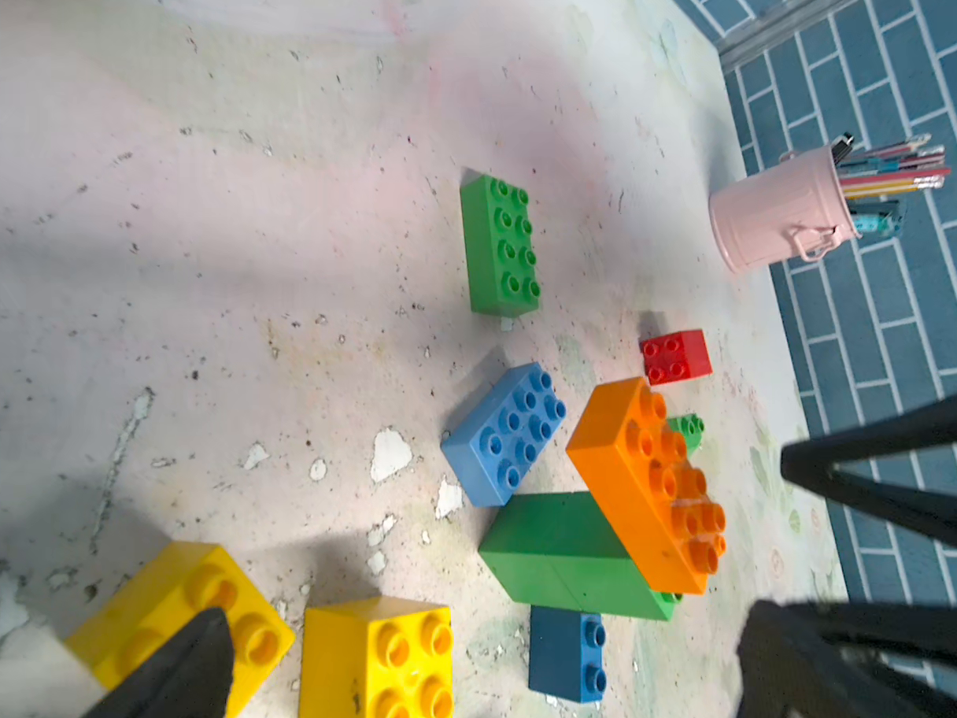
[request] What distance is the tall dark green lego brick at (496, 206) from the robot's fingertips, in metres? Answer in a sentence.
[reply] The Euclidean distance from the gripper fingertips to the tall dark green lego brick at (496, 206) is 0.201 m.
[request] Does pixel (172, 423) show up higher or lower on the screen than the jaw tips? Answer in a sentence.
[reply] Pixel (172, 423) is higher in the photo.
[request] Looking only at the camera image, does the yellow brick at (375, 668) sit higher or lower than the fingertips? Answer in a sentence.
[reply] In the camera image, the yellow brick at (375, 668) appears lower than the fingertips.
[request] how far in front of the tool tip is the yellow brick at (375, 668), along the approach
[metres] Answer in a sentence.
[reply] Only counting the approach direction, the yellow brick at (375, 668) is forward of the fingertip plane by 0.028 m.
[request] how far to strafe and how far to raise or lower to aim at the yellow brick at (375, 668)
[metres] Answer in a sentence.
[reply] The end effector points straight at the yellow brick at (375, 668) after shifting 0.031 m to the left and 0.062 m down.
